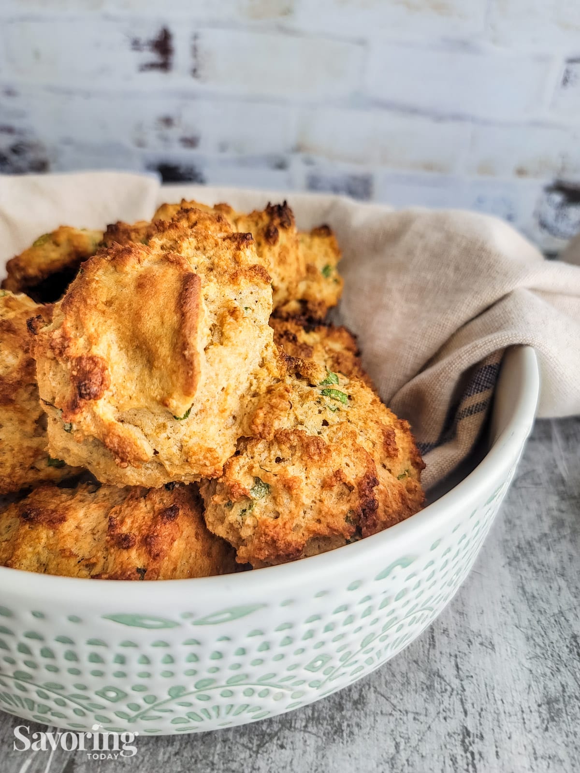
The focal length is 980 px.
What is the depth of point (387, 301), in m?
0.359
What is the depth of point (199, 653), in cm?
23.5
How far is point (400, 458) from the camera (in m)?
0.285
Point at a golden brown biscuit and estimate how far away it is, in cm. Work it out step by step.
Location: (158, 357)
Edge pixels: (91, 471), (230, 234)
Size in pixels = √((230 - 91)² + (471 - 234)²) = 275 px
Actual size ≈ 7.0 cm
Depth = focal length × actual size / size in pixels = 980 × 7.0 / 275 = 24.9 cm
